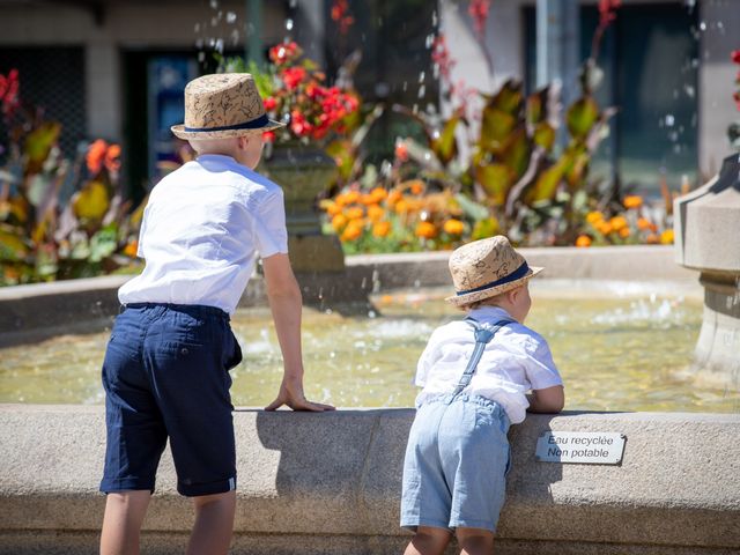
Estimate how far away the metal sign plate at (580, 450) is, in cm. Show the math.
Edges: (536, 445), (624, 448)
Real span ~ 20.3 cm
Apparent span = sqrt((624 - 536)**2 + (448 - 445)**2) = 88 px
Focal length ~ 2460 px
Distance from the camera = focal length * real span / apparent span = 2460 * 20.3 / 88 = 567.5 cm
